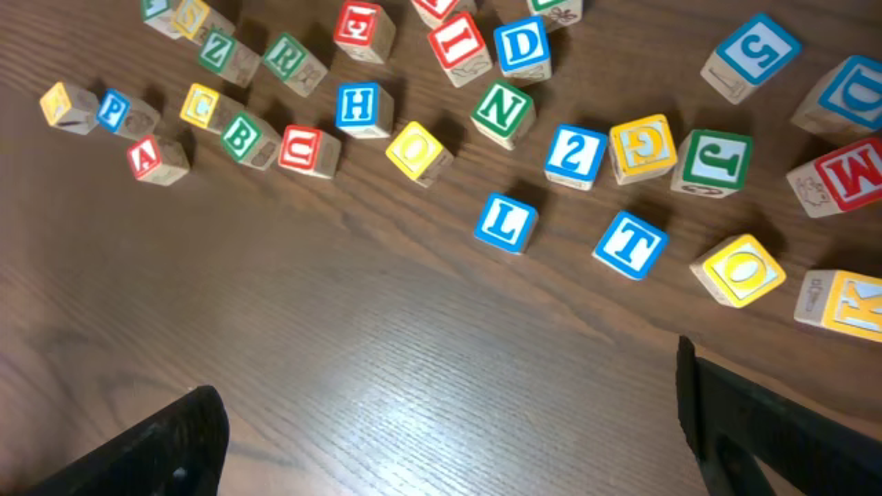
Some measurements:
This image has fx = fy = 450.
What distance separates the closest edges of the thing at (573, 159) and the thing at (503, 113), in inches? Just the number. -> 0.8
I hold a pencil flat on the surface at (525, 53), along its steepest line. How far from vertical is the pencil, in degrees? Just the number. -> 88
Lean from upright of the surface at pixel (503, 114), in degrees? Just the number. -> 89
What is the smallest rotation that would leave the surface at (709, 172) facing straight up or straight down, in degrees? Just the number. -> 1
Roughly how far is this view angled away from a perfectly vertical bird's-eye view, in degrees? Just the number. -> 16
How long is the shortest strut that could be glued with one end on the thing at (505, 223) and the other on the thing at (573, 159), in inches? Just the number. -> 0.8
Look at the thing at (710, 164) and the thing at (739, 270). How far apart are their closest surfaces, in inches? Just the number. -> 0.9
